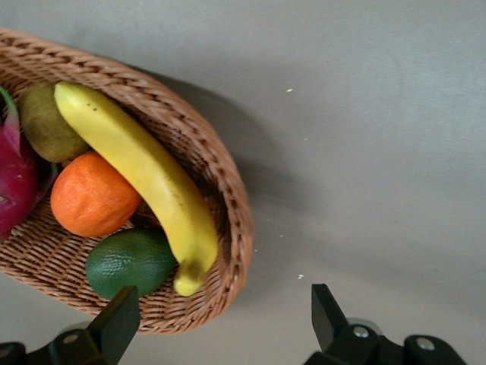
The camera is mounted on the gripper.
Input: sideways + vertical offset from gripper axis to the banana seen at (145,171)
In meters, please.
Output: left 0.064 meters; up 0.062 meters
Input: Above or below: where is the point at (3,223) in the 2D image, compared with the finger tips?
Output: above
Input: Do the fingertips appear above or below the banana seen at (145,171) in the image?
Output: below
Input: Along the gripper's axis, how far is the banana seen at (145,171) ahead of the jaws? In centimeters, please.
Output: 6.6 centimeters
